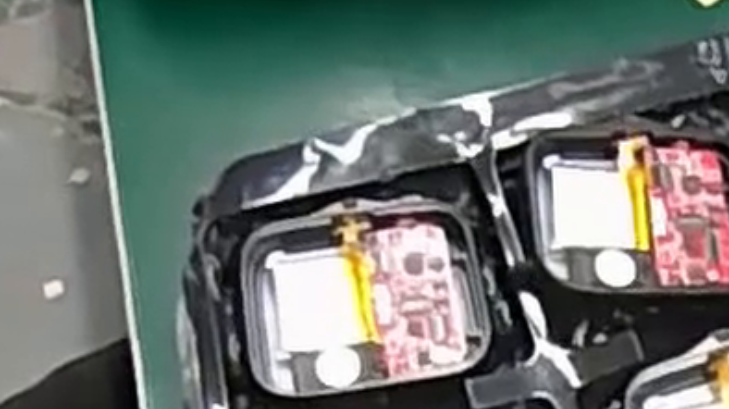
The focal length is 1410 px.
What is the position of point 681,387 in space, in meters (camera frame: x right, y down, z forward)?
(0.055, 0.032, 0.244)

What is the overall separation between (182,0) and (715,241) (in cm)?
23.8

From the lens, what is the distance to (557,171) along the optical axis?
0.865 feet

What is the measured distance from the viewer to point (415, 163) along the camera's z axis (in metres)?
0.268

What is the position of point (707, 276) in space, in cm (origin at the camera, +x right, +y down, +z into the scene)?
(6.2, 1.3, 25.2)

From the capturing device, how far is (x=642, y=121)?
0.268 m

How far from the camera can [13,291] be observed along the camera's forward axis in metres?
1.240

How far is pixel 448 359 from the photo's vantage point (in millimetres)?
251

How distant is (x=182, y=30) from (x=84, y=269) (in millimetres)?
833

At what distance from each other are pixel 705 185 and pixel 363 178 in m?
0.065

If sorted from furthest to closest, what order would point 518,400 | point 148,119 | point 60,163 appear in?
1. point 60,163
2. point 148,119
3. point 518,400

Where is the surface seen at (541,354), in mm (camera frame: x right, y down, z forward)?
(31, 26, 244)

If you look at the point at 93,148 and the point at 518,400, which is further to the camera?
the point at 93,148

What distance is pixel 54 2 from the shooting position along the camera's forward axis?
1400mm

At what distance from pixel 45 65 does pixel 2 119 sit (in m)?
0.072

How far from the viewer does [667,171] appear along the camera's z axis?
26.4 centimetres

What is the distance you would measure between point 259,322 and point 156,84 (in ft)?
0.634

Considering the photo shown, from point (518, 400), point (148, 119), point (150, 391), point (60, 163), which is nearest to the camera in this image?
point (518, 400)

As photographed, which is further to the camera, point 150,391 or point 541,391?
point 150,391

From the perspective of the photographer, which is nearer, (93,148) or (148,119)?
(148,119)

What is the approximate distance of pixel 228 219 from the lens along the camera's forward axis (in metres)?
0.262

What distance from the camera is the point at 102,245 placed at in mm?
1255
